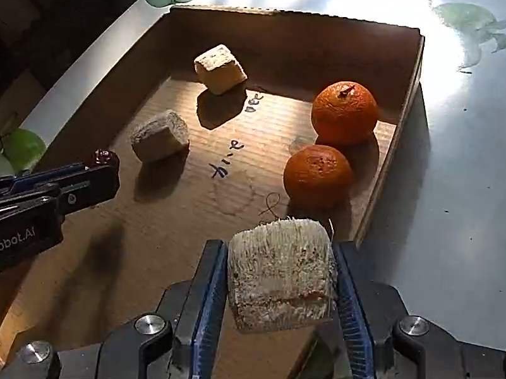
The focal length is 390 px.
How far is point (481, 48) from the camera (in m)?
0.23
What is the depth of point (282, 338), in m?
0.16
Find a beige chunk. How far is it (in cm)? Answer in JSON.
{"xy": [217, 68], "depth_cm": 24.4}
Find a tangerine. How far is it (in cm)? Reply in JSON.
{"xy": [343, 111], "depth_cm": 19.4}
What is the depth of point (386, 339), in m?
0.07
